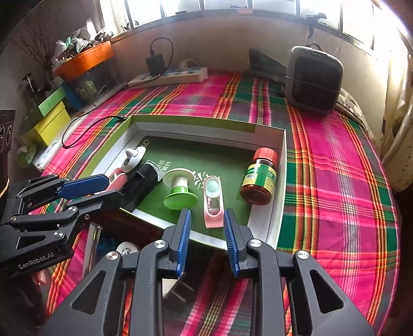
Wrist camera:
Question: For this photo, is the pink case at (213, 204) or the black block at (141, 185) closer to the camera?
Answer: pink case

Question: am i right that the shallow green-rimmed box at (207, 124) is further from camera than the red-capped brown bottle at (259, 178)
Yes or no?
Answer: yes

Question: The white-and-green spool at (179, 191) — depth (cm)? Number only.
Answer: 15.0

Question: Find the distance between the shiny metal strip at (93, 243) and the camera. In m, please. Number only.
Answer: 0.127

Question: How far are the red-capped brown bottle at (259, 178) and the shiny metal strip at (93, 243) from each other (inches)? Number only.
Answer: 7.3

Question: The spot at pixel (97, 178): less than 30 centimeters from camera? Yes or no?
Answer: yes

